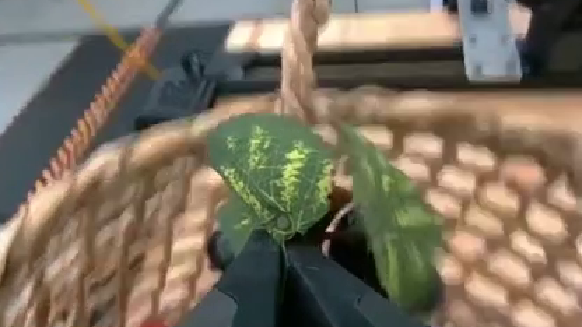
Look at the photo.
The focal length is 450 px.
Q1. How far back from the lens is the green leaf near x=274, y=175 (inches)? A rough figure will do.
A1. 4 in

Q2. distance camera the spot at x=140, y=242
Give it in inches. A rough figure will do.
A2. 9 in

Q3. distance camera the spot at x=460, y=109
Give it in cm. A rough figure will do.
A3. 19 cm

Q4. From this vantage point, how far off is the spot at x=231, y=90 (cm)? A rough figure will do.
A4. 55 cm

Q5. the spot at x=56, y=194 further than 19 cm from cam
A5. no

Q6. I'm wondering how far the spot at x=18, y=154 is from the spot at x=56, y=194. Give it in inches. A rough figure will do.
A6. 86 in

